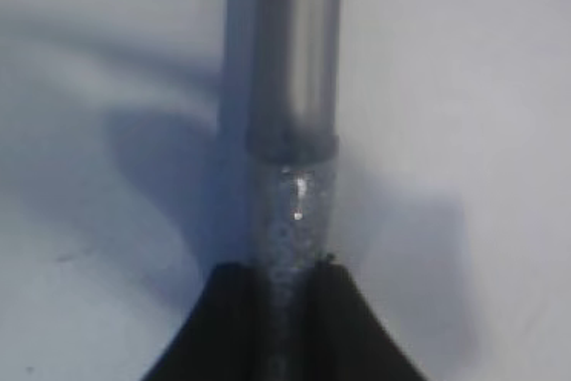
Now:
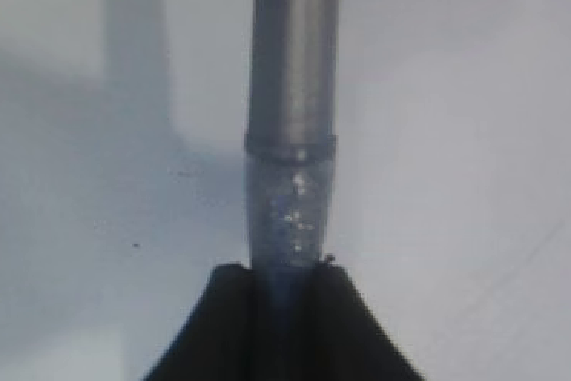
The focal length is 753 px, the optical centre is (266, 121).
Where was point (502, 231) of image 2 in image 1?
[560, 213]
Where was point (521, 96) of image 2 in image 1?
[556, 9]
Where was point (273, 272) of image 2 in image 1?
moved
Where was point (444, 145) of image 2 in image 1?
[448, 115]
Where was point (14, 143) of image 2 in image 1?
out of view
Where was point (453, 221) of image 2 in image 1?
[484, 219]
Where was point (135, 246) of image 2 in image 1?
[33, 371]
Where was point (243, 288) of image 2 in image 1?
on the gripper
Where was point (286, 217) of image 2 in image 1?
moved
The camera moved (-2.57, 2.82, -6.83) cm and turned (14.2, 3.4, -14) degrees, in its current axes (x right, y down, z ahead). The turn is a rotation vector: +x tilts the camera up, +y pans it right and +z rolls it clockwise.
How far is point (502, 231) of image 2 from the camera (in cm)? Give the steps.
Match in image 1: (560, 213)
Lens distortion: small
Without the rotation = (560, 213) rotated by (-14.2, -3.4, 14) degrees = (474, 476)
Disparity in y = 476 − 231 = 245 px
Pixels from centre = 476 − 121 = 355 px
Depth = (focal length × move down − pixels from centre × move ahead) / disparity = (753 × 2.82 − 355 × (-6.83)) / 245 = (2123.46 − (-2424.65)) / 245 = 4548.11 / 245 = 18.6 cm
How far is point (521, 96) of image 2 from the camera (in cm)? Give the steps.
Match in image 1: (556, 9)
Lens distortion: small
Without the rotation = (556, 9) rotated by (-14.2, -3.4, 14) degrees = (503, 262)
Disparity in y = 262 − 96 = 166 px
Pixels from centre = 262 − 121 = 141 px
Depth = (focal length × move down − pixels from centre × move ahead) / disparity = (753 × 2.82 − 141 × (-6.83)) / 166 = (2123.46 − (-963.03)) / 166 = 3086.49 / 166 = 18.6 cm
